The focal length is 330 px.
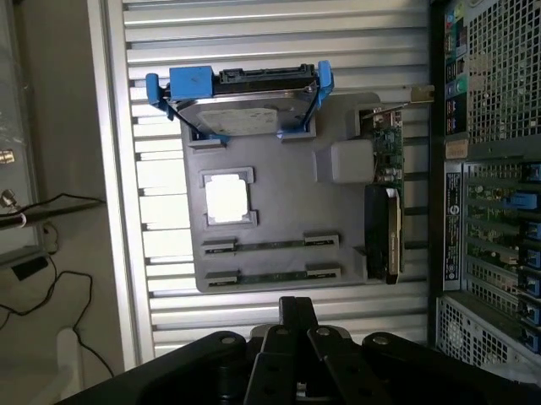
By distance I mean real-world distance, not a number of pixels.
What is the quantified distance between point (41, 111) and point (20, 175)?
0.802 ft

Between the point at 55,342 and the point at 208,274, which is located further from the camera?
the point at 55,342

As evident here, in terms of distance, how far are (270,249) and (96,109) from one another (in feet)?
3.56

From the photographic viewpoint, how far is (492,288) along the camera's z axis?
31.4 centimetres

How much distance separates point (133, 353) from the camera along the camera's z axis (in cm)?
38.9

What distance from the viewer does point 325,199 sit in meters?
0.37

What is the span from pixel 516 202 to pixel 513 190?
3.6 cm

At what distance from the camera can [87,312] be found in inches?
49.91

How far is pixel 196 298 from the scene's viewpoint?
386 millimetres

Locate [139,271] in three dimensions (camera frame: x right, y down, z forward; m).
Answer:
(-0.150, 0.075, 0.381)

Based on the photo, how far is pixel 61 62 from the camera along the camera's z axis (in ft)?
3.80

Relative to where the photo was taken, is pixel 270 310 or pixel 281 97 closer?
pixel 281 97

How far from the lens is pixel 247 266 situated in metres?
0.37

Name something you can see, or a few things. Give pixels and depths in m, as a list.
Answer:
- metal bracket (394, 240): 0.298 m
- grey tray (279, 212): 0.367 m
- square processor (226, 200): 0.353 m

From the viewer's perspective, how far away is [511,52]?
252 millimetres

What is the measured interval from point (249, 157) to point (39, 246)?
43.04 inches

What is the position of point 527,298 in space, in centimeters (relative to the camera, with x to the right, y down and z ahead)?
(19.0, 6.8, 24.3)

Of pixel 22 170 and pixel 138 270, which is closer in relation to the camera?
pixel 138 270
